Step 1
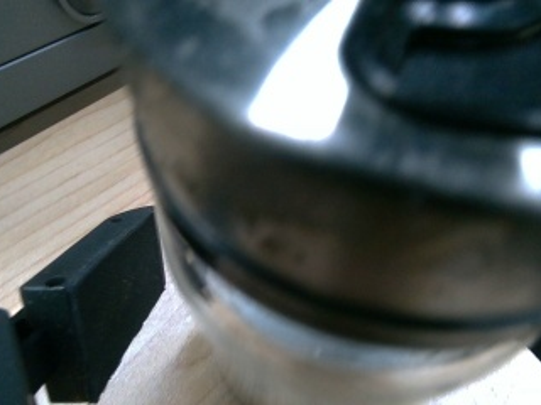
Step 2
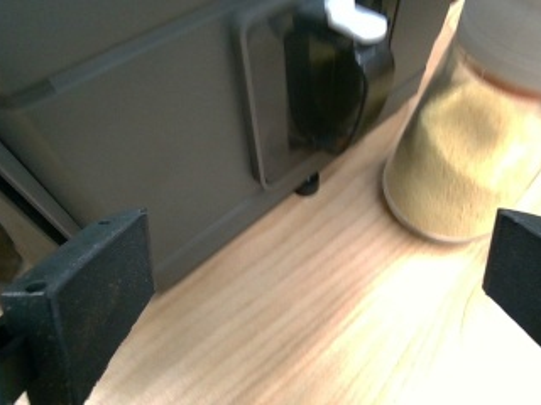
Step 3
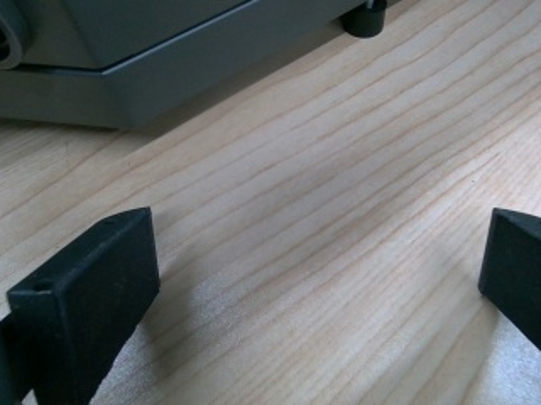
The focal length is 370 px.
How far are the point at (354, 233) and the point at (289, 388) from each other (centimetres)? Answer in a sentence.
The distance separating the point at (354, 233) and the point at (289, 388) is roughly 5.6 cm.
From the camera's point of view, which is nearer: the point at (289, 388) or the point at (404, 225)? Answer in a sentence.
In this photo, of the point at (289, 388) and the point at (404, 225), the one closer to the camera is the point at (289, 388).
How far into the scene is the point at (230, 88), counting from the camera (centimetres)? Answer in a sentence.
The camera is separated from the point at (230, 88) by 17.7 cm.
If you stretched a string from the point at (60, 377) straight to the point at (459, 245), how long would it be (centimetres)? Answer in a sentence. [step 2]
The point at (60, 377) and the point at (459, 245) sit about 23.1 cm from each other.
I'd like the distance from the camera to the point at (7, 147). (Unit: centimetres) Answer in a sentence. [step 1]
Looking through the camera, the point at (7, 147) is about 16.6 cm away.
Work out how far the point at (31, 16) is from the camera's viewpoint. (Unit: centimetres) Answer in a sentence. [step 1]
Along the camera's viewing axis, the point at (31, 16) is 15.4 cm out.
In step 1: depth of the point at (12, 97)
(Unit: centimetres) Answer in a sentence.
Seen from the camera, the point at (12, 97) lies at a depth of 16.4 cm.
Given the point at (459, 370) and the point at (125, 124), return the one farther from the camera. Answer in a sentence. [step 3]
In terms of distance to the camera, between the point at (459, 370) and the point at (125, 124) the larger belongs to the point at (125, 124).
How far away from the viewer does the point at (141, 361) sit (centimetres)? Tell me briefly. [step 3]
The depth at the point at (141, 361) is 10.8 cm.
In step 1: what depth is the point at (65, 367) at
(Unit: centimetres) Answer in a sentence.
The estimated depth of the point at (65, 367) from the camera is 6.2 cm.
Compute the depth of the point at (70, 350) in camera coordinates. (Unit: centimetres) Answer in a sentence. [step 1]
The camera is separated from the point at (70, 350) by 6.1 cm.
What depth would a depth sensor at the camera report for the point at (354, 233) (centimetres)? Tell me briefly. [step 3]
The point at (354, 233) is at a depth of 13.3 cm.
